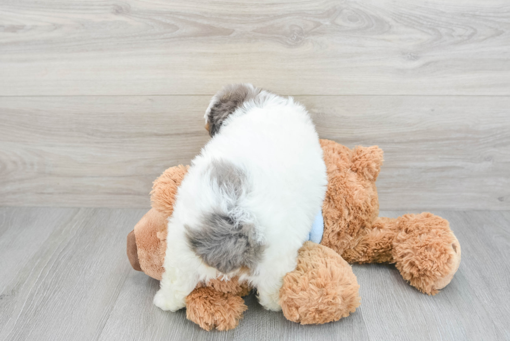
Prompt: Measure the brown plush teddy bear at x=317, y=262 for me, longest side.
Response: 0.468 m.

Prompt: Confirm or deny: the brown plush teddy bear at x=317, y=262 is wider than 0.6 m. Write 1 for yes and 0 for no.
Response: 0

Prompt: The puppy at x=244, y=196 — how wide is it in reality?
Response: 0.171 m.

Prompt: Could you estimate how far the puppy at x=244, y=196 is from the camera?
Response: 0.546 m.

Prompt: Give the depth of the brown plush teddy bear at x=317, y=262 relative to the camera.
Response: 0.612 m.

